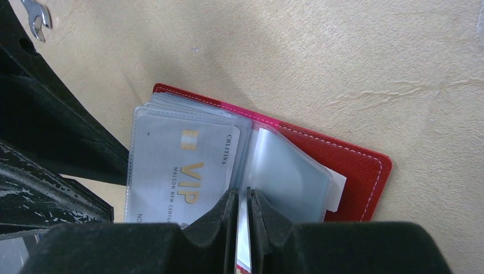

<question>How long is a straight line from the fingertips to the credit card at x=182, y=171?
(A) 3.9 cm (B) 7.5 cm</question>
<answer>A</answer>
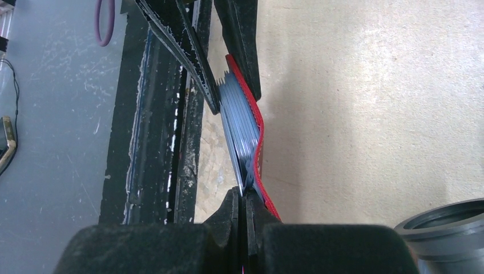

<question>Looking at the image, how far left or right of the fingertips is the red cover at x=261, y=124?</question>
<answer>right by 1.1 cm</answer>
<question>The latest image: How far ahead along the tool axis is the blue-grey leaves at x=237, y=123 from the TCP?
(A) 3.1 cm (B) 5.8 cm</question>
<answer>A</answer>
